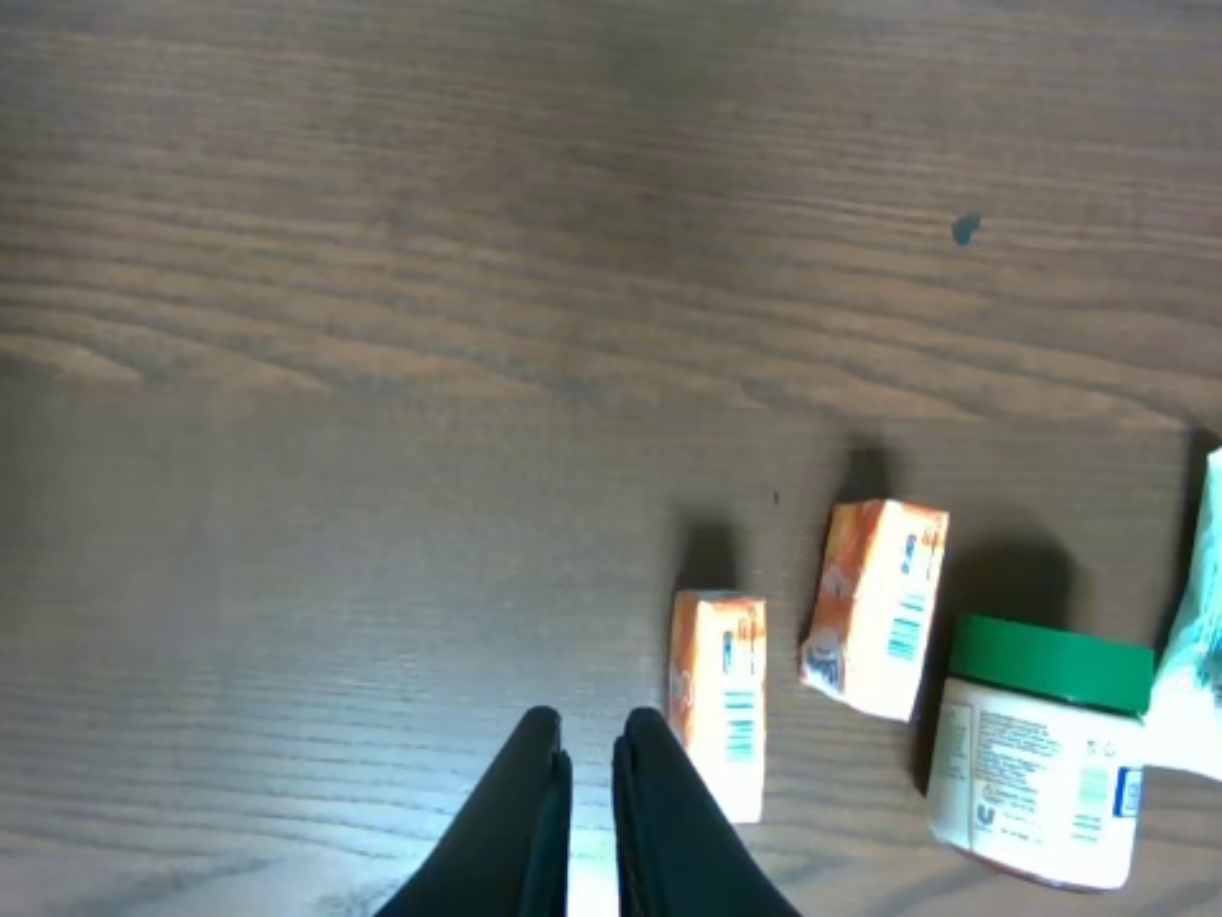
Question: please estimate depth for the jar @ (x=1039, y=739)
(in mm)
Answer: 278

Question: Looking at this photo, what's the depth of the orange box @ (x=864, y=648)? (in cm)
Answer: 28.7

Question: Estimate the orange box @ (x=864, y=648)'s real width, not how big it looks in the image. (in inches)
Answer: 1.7

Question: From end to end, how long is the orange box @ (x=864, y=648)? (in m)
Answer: 0.072

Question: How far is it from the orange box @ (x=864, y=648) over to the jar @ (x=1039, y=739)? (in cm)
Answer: 6.5

